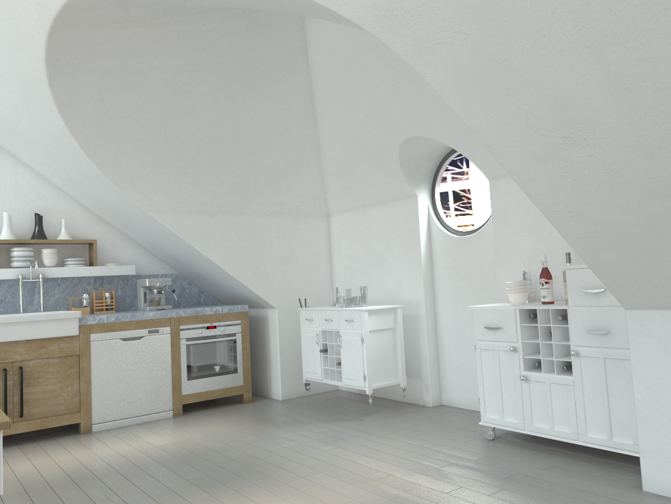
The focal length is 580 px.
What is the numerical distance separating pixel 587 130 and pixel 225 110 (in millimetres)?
3238

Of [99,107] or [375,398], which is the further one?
[375,398]

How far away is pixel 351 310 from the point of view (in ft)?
16.4

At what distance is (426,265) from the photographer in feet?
17.2

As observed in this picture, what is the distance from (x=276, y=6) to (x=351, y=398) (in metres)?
3.86

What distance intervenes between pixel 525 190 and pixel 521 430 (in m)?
1.92

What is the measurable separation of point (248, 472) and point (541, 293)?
7.25 ft

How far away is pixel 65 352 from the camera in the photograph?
4813 millimetres

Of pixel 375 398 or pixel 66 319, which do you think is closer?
pixel 66 319

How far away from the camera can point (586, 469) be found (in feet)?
10.8

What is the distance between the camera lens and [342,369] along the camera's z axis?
16.6ft

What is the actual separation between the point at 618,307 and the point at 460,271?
1.83 metres

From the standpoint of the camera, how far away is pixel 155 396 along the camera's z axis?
521 cm

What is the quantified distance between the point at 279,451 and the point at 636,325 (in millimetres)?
2405

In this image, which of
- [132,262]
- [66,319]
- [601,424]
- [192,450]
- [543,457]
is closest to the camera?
[601,424]

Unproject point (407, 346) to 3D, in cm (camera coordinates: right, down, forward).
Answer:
(66, 104, 536)

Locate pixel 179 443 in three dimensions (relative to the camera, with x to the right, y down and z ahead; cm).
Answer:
(-117, 156, 434)

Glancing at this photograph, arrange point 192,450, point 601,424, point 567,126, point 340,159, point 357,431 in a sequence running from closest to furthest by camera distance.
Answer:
1. point 567,126
2. point 601,424
3. point 192,450
4. point 357,431
5. point 340,159

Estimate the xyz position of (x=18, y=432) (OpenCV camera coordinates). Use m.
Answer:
(-2.49, 1.55, 4.55)

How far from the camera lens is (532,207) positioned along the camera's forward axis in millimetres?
4295

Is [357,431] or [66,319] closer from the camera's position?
[357,431]

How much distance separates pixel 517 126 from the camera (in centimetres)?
228

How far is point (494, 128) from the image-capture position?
2350 mm
